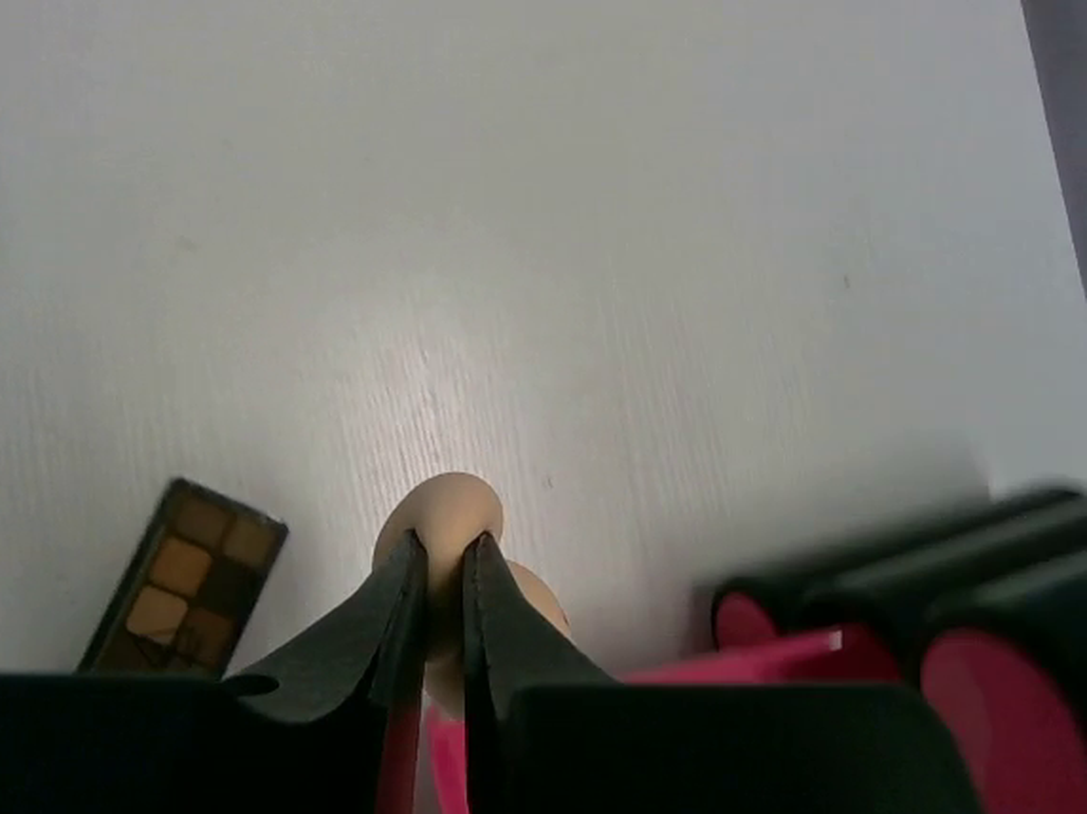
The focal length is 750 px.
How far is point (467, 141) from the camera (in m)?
0.35
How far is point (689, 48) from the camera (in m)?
0.38
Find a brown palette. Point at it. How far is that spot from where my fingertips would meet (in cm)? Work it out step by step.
Where the fingertips would meet: pixel (448, 549), depth ≈ 14.9 cm
Brown palette: pixel (186, 596), depth ≈ 29.6 cm
Forward = object depth − fingertip depth = 29.6 − 14.9 = 14.7 cm
Right of the fingertips ≈ -11.1 cm
Down from the fingertips ≈ 3.5 cm
Total distance = √(forward² + right² + down²) = √(14.7² + (-11.1)² + 3.5²) = 18.7 cm
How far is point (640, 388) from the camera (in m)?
0.36
